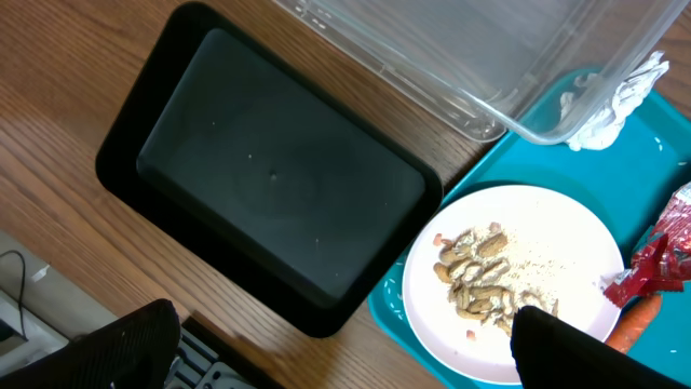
Between the black tray located at 245,162 and the teal tray located at 622,178, the end effector is closest to the black tray.
The Euclidean distance from the gripper fingertips to the carrot located at 639,317 is 33.7 centimetres.
